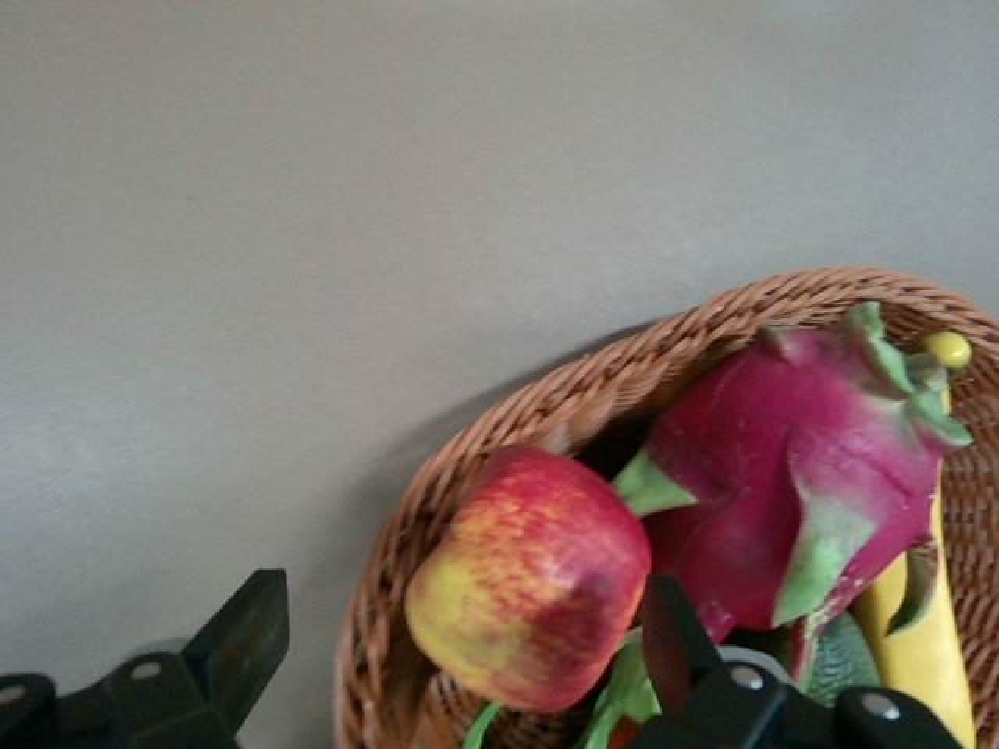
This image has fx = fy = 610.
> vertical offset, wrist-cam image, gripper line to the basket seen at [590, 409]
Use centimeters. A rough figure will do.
4 cm up.
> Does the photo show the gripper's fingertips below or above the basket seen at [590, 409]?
Below.
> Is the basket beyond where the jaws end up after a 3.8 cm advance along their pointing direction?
Yep.
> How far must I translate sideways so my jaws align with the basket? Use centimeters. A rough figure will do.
4 cm to the right.
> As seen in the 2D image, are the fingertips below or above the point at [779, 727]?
Above.
